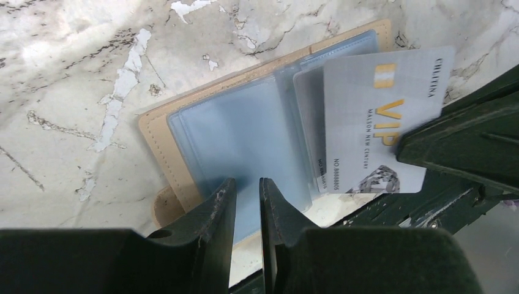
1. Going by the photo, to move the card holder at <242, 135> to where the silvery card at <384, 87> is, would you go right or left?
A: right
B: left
A
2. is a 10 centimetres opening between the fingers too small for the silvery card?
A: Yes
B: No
B
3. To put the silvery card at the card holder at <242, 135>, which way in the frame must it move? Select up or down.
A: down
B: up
A
